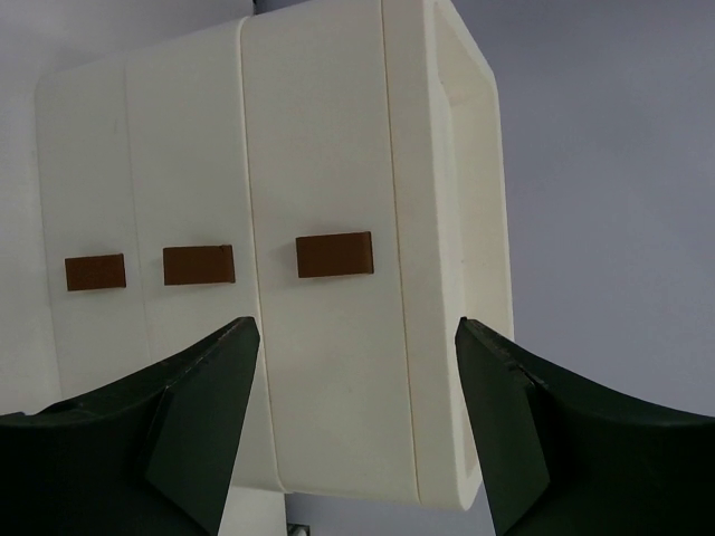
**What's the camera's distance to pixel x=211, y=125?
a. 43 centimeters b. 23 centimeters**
b. 23 centimeters

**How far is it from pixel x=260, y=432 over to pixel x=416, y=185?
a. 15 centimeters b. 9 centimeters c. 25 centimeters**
a. 15 centimeters

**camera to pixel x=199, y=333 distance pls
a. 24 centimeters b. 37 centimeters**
a. 24 centimeters

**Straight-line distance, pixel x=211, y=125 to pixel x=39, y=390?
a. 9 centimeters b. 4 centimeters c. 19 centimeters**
c. 19 centimeters

